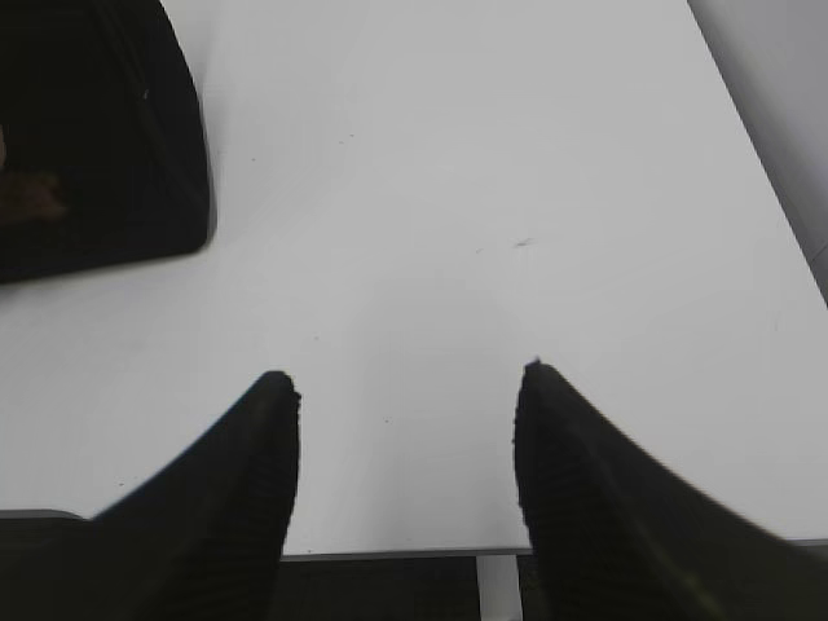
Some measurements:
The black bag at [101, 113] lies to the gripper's left.
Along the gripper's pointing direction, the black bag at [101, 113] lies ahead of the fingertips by 22.9 cm.
